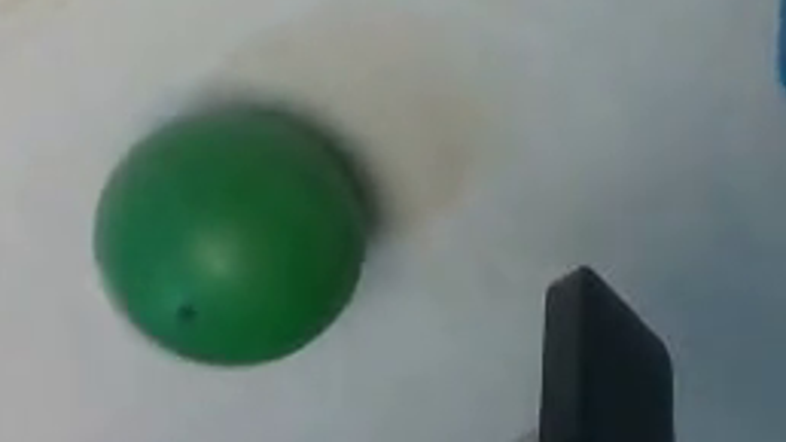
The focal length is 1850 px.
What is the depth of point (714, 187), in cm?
31.8
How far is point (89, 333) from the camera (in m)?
0.358
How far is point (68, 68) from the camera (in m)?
0.316
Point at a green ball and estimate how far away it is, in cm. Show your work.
Pixel: (233, 224)
Edge pixels: (139, 328), (328, 138)
Apparent size = sqrt((328 - 139)**2 + (328 - 138)**2) = 268 px
Actual size ~ 4.4 cm
Distance = focal length * actual size / apparent size = 1850 * 4.4 / 268 = 30.4 cm
